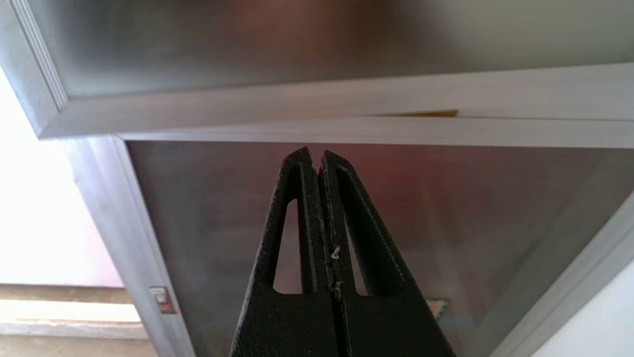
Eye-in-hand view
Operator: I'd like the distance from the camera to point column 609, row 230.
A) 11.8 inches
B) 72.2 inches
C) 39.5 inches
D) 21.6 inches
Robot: D
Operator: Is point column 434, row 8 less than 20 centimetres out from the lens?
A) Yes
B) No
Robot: B
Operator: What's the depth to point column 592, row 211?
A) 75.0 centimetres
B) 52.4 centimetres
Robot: B
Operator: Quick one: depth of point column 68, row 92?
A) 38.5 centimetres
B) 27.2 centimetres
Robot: A
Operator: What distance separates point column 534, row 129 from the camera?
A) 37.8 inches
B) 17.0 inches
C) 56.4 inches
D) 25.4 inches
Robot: B
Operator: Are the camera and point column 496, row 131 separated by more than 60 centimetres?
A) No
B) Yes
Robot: A
